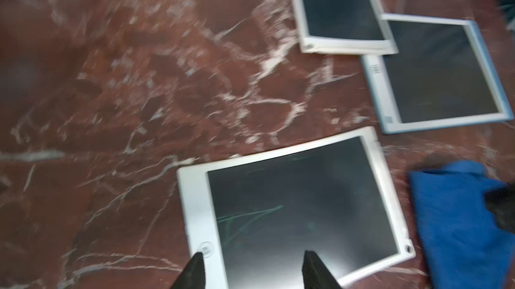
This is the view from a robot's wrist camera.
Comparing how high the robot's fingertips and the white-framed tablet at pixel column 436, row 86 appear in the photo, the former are lower.
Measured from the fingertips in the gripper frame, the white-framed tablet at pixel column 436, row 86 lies 0.296m right, 0.013m up and 0.275m forward.
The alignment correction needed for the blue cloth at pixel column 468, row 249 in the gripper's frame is 0.264m right and 0.136m down.
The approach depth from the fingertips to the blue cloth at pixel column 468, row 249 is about 0.109m.
